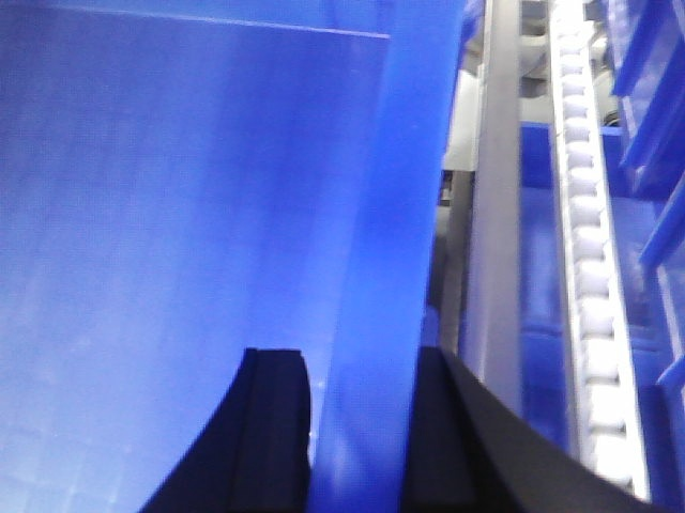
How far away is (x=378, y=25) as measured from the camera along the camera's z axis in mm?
315

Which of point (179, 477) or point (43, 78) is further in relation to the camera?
point (43, 78)

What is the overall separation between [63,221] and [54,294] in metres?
0.039

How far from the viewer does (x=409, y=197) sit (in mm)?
125

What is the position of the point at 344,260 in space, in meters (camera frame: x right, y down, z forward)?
(0.001, 0.012, 0.288)

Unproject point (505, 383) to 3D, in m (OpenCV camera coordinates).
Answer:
(0.099, 0.087, 0.320)

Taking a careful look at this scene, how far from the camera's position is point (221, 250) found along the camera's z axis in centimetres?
25.9

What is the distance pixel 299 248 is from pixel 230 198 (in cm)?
4.4

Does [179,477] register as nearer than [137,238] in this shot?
Yes

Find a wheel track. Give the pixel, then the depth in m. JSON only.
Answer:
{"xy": [588, 246], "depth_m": 0.445}

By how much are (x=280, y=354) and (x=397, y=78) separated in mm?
88

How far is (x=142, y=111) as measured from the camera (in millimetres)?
300

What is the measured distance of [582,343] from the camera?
1.307ft

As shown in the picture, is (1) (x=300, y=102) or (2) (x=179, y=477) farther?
(1) (x=300, y=102)

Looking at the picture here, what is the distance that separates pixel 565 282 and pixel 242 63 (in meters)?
0.307

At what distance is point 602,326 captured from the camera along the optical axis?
0.402 m

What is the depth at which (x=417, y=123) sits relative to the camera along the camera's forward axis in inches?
5.56

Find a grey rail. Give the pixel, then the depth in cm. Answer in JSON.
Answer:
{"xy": [498, 214], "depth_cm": 39.7}

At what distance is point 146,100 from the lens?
303 mm
